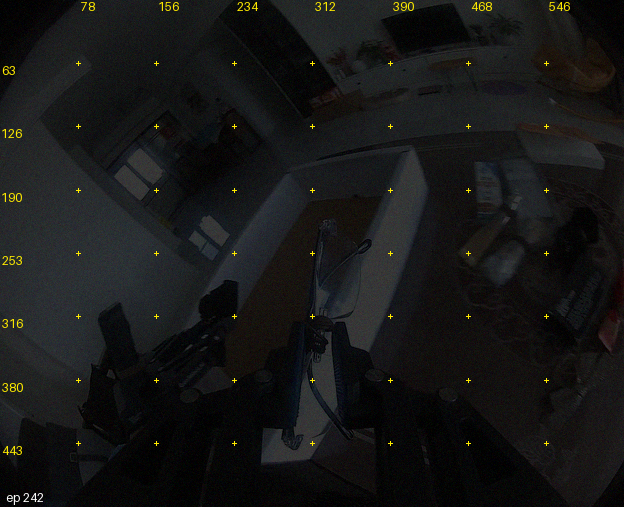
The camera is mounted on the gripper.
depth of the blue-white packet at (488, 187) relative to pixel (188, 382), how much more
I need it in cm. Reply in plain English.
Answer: My estimate is 11.0 centimetres.
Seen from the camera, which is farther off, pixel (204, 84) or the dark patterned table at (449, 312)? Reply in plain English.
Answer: It's pixel (204, 84).
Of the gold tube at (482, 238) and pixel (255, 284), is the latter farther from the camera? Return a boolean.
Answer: True
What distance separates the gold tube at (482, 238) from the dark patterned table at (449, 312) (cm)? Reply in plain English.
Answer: 11.3 centimetres
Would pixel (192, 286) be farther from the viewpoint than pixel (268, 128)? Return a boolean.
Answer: False
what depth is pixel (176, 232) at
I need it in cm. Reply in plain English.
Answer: It's about 336.9 centimetres away.
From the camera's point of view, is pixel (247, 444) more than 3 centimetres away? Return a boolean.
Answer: True
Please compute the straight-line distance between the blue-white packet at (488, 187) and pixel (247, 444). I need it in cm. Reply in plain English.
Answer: Roughly 42.4 centimetres.
